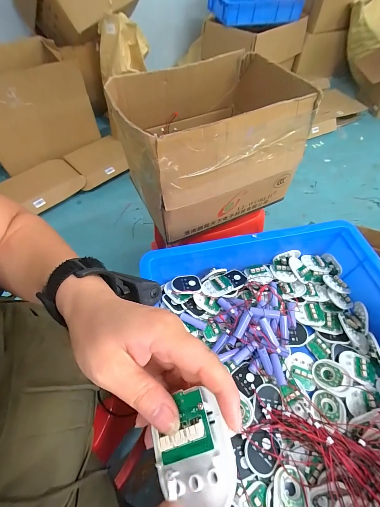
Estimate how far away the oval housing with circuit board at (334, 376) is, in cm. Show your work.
Endpoints: (312, 366), (351, 386)
Real span ≈ 7.3 cm
Apparent span = sqrt((351 - 312)^2 + (386 - 366)^2) = 44 px
Focal length ≈ 240 px
Distance = focal length * real span / apparent span = 240 * 7.3 / 44 = 39.8 cm
